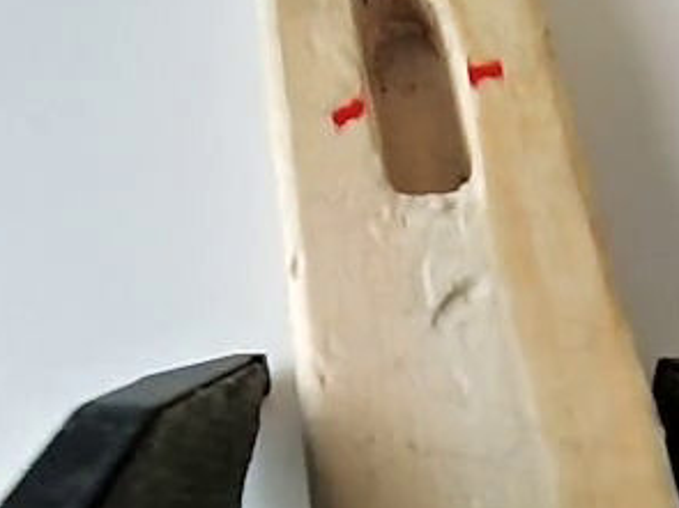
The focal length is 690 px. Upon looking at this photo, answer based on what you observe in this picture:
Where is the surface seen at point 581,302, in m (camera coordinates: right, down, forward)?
(0.029, 0.005, 0.081)

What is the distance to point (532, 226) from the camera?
8.7 centimetres

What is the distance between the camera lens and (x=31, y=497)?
6.4 cm

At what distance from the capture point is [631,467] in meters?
0.07

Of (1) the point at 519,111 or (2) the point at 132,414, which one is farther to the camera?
(1) the point at 519,111

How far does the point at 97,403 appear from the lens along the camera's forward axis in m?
0.08

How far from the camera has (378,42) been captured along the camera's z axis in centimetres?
11.3

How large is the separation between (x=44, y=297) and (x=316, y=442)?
0.190ft

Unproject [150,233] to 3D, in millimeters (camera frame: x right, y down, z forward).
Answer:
(-30, -3, 122)

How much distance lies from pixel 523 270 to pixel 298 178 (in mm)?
33

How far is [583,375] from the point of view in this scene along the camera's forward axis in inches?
3.02

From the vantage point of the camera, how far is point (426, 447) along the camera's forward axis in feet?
0.25

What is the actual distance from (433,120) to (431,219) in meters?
0.02

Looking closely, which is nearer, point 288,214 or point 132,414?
point 132,414

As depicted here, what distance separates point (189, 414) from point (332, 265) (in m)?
0.03

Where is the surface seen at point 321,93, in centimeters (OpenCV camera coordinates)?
(-0.2, -2.2, 10.4)

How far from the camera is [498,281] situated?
0.09 metres

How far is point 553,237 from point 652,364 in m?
0.03

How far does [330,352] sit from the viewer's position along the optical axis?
85mm

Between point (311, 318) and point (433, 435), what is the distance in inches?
0.85
